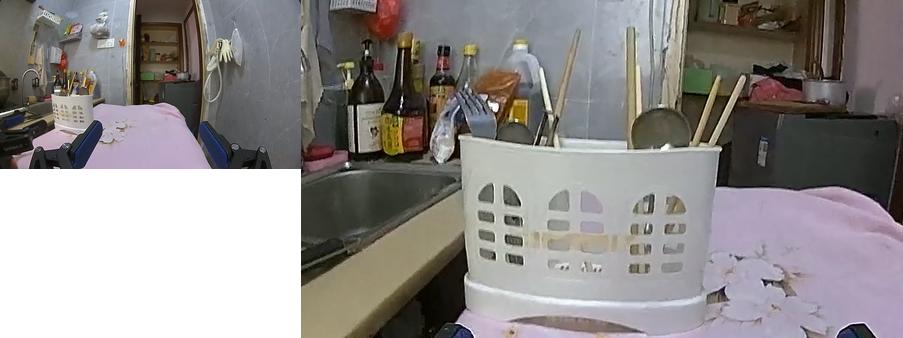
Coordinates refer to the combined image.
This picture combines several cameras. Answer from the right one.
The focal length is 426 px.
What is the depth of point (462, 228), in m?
0.448
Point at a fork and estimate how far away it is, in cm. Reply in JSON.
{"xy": [474, 114], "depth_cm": 31.2}
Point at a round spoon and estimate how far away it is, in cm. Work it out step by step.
Pixel: (663, 128)
Edge pixels: (630, 129), (689, 126)
Size in pixels = √((689 − 630)² + (129 − 126)²) = 59 px
Physical size ≈ 4.3 cm
Distance from the camera = focal length × physical size ÷ size in pixels = 426 × 4.3 ÷ 59 = 31.0 cm
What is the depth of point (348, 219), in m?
0.682
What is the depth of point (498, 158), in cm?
26.4
